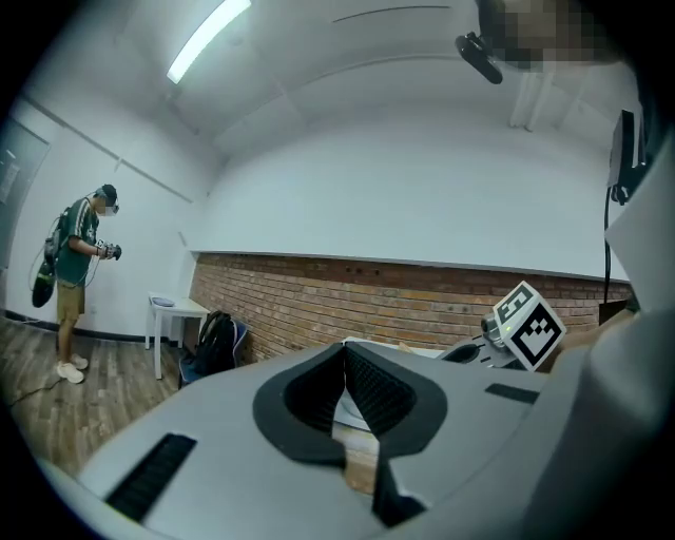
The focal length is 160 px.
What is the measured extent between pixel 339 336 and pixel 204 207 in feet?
8.503

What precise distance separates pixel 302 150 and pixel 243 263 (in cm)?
126.2

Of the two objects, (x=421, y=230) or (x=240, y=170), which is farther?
(x=240, y=170)

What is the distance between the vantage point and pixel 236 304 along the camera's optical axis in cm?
130.7

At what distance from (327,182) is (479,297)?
1.261m

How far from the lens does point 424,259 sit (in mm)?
768

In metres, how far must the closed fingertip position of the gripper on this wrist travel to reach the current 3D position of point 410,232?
0.847

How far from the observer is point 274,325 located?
1.116m

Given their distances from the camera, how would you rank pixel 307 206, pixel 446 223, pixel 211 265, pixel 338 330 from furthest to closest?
pixel 211 265, pixel 307 206, pixel 338 330, pixel 446 223

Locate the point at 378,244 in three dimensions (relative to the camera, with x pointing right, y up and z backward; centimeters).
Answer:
(21.4, 13.5, -86.8)

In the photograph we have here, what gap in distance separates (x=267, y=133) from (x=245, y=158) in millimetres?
466

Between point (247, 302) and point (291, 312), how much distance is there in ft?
1.626

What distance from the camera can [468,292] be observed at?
757mm

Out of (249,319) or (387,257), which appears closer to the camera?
(387,257)

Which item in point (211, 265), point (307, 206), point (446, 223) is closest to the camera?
point (446, 223)

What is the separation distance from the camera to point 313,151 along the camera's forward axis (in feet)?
4.183

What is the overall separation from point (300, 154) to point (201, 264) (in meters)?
1.841

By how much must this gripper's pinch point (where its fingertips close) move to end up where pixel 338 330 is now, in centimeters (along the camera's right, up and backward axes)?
(-1.9, -33.9, -84.7)

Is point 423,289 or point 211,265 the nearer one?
point 423,289

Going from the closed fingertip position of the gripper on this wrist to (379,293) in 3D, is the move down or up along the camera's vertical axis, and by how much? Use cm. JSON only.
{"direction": "down", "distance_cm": 10.1}

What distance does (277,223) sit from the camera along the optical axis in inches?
46.17

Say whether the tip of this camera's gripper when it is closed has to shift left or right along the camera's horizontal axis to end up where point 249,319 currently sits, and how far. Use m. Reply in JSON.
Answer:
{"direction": "left", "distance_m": 0.778}

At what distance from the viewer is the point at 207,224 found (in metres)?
1.657

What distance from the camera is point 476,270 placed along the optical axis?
30.06 inches

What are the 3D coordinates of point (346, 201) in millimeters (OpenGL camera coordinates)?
(44, 440, -1006)

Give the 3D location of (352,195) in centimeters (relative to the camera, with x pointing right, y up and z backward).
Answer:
(8.6, 48.5, -100.3)

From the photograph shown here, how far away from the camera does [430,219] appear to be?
800 millimetres
